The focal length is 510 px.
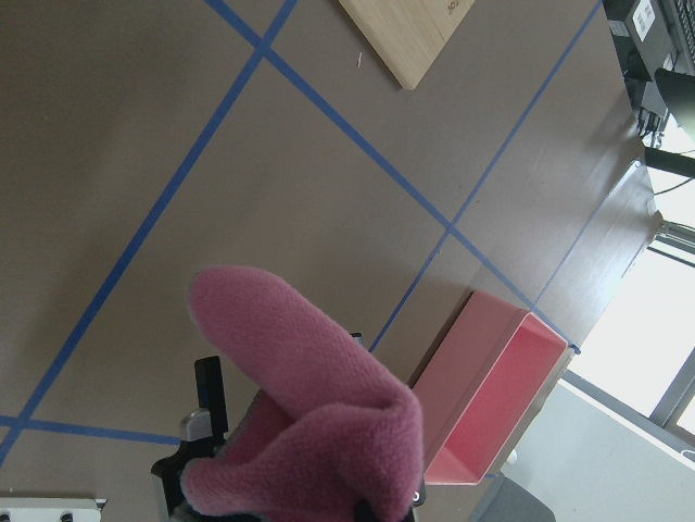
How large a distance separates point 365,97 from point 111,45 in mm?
253

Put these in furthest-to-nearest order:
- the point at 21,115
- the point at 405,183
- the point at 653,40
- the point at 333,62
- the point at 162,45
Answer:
1. the point at 653,40
2. the point at 405,183
3. the point at 333,62
4. the point at 162,45
5. the point at 21,115

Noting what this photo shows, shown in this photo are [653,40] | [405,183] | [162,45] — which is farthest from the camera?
[653,40]

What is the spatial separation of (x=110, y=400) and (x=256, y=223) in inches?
8.81

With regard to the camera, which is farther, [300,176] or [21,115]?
[300,176]

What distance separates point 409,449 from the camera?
20.4cm

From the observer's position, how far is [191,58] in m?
0.41

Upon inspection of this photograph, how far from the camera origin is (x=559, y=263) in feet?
3.35

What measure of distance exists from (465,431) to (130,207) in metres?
0.81

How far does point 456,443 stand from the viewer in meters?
1.00

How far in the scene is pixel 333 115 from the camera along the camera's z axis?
518 millimetres

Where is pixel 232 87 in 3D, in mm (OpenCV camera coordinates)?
(-100, -153, 437)

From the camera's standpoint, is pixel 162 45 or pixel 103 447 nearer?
pixel 162 45

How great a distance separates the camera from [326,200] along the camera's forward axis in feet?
1.84

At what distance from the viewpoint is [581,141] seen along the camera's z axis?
0.87 metres

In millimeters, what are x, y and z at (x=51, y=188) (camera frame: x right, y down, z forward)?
(-224, -57, 381)

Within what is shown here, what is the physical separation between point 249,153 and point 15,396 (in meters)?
0.29

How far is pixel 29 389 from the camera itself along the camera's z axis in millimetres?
436

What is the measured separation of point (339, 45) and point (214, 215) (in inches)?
8.00

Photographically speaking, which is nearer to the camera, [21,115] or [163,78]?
[21,115]

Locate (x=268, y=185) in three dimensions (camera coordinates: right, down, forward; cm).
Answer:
(-7.9, -7.8, 50.3)

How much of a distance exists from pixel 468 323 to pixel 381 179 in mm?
339

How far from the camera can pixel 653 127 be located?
1.09 meters
